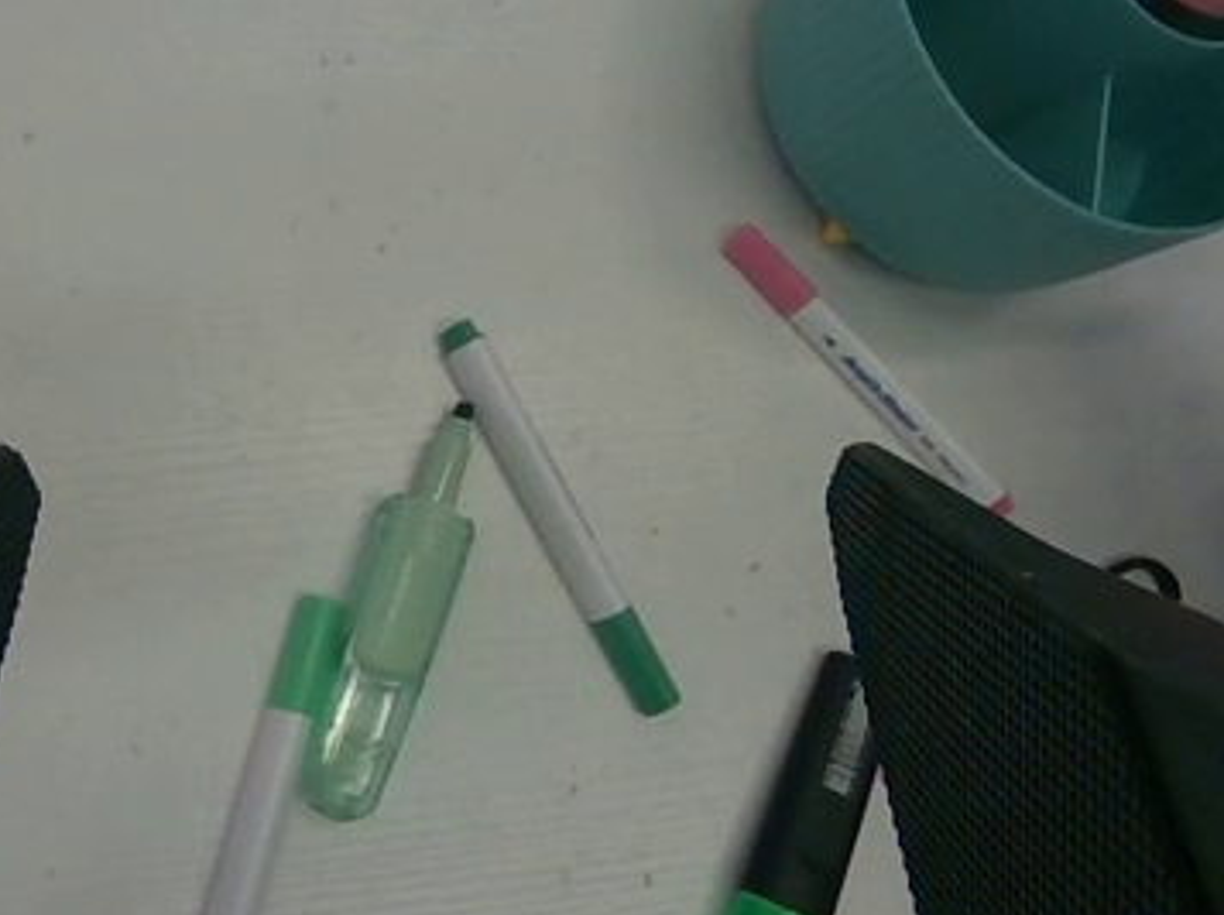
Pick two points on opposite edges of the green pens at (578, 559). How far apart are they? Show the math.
Physical size ≈ 12.4 cm
Edge pixels: (449, 326), (663, 712)
Size in the image = √((663 - 449)² + (712 - 326)²) = 441 px
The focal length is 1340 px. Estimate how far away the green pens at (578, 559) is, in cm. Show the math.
Distance = focal length · physical size / size in the image = 1340 · 12.4 / 441 = 37.7 cm
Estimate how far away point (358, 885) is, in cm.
34.4
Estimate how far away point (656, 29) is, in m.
0.43
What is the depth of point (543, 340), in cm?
39.5
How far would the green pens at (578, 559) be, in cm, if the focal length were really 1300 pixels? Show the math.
Distance = focal length · physical size / size in the image = 1300 · 12.4 / 441 = 36.6 cm
